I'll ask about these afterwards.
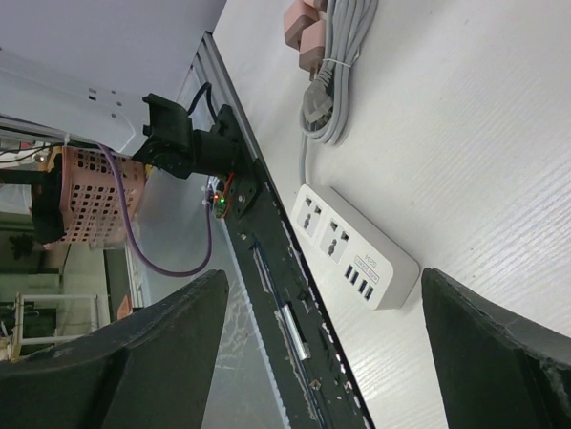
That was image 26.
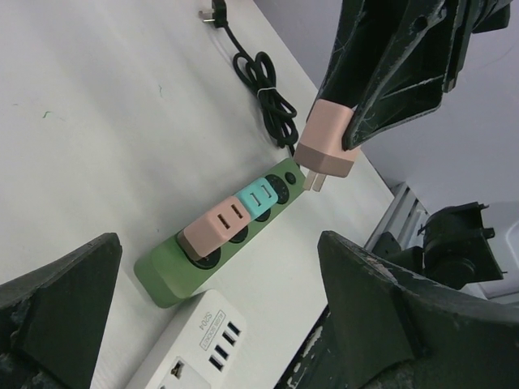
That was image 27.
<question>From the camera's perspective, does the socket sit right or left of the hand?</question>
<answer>left</answer>
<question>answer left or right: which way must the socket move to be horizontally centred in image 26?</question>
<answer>left</answer>
